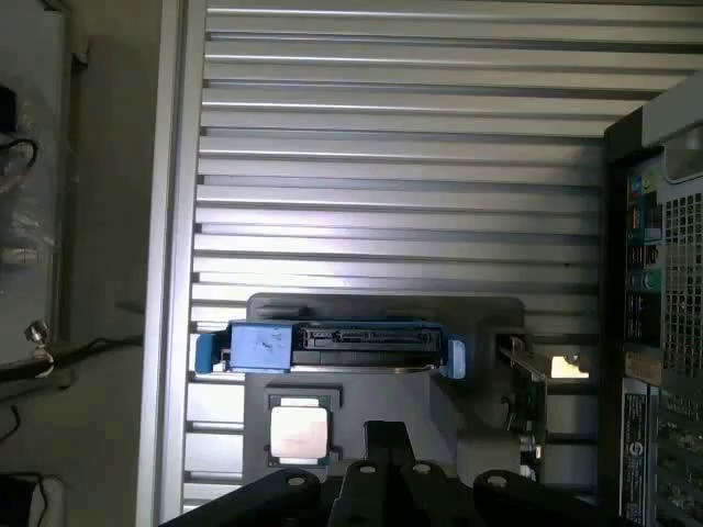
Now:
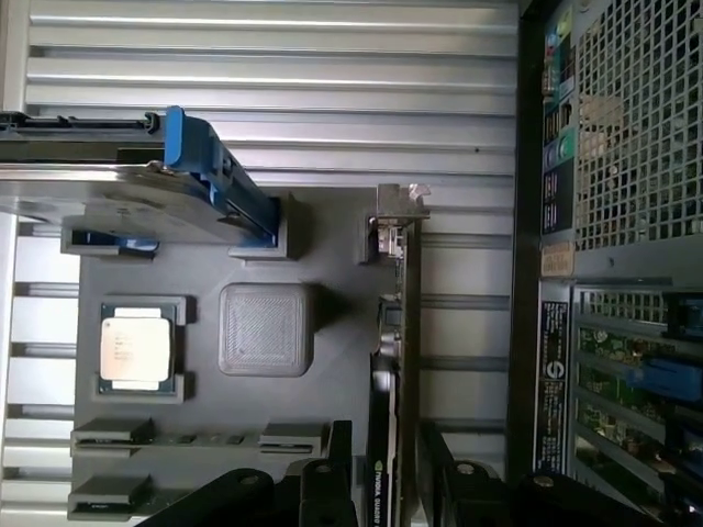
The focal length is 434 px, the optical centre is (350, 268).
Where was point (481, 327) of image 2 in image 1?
[572, 406]
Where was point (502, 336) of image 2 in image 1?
[588, 416]
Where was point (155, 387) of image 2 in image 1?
[314, 462]
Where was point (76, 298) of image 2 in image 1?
[242, 384]
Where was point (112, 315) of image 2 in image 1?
[279, 404]
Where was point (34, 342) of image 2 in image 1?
[205, 420]
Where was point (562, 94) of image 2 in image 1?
[648, 238]
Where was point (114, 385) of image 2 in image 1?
[281, 461]
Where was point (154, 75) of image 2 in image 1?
[301, 199]
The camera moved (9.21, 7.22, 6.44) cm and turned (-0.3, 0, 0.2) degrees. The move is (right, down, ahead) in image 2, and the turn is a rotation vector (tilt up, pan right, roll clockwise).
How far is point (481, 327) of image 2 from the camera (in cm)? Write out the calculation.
Match in image 1: (572, 406)
Lens distortion: small
With the camera's turn undone = (572, 406) rotated by (0.3, 0, -0.2) degrees = (572, 403)
Parallax in x = 572 − 481 = 91 px
Pixels from centre = 572 − 350 = 222 px
Depth = (focal length × move right − pixels from centre × move ahead) / parallax = (434 × 9.21 − 222 × 6.44) / 91 = (3997.14 − 1429.68) / 91 = 2567.46 / 91 = 28.2 cm
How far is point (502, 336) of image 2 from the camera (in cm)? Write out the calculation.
Match in image 1: (588, 416)
Lens distortion: small
With the camera's turn undone = (588, 416) rotated by (0.3, 0, -0.2) degrees = (588, 413)
Parallax in x = 588 − 502 = 86 px
Pixels from centre = 588 − 350 = 238 px
Depth = (focal length × move right − pixels from centre × move ahead) / parallax = (434 × 9.21 − 238 × 6.44) / 86 = (3997.14 − 1532.72) / 86 = 2464.42 / 86 = 28.7 cm
